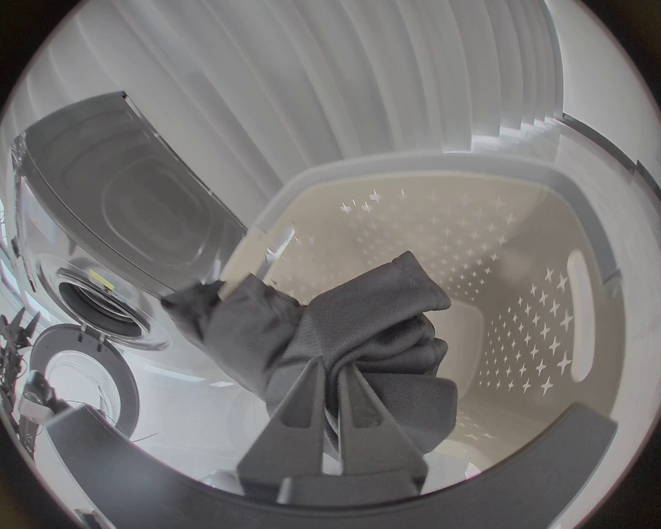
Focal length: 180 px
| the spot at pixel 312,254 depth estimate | 32.3 centimeters |
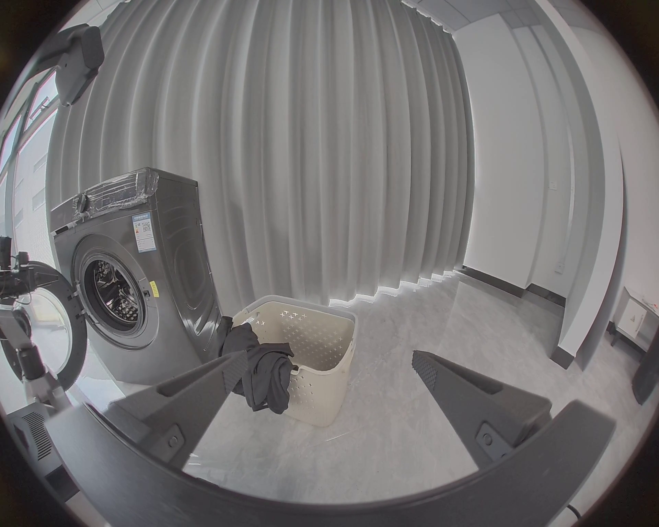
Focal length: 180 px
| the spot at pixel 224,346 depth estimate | 41.1 centimeters |
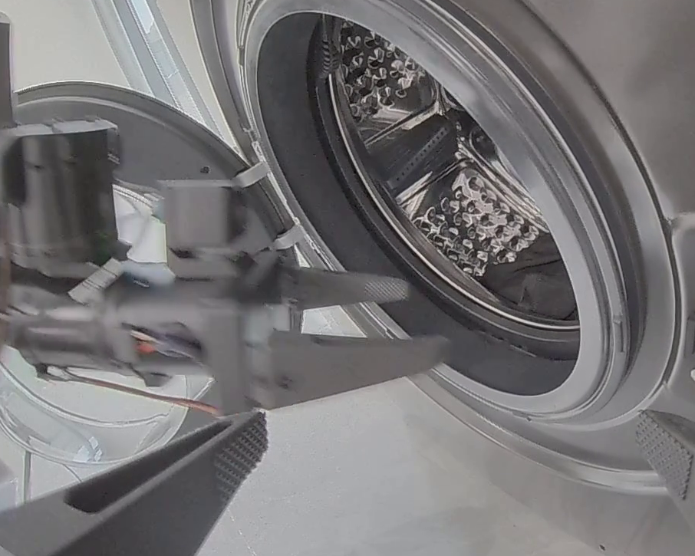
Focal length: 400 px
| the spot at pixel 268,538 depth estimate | 64.0 centimeters |
